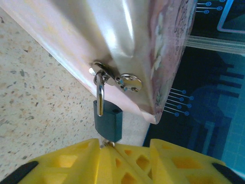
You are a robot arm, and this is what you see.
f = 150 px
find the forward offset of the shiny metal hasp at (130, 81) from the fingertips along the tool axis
about 19 millimetres

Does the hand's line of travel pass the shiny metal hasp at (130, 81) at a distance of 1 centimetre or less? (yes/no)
no

